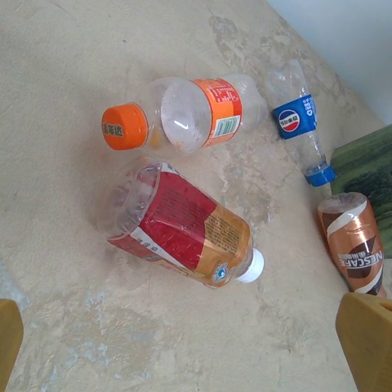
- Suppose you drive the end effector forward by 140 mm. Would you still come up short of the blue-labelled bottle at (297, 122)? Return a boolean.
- True
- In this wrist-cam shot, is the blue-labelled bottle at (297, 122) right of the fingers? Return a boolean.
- True
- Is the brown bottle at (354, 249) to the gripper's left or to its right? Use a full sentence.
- To line up with the brown bottle at (354, 249), the gripper must shift right.
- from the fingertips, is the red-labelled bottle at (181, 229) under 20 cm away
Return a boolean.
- True
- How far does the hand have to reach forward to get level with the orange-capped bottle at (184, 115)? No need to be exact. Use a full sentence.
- Only counting the approach direction, the orange-capped bottle at (184, 115) is forward of the fingertip plane by 6 in.
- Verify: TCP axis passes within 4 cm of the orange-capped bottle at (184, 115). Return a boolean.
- True
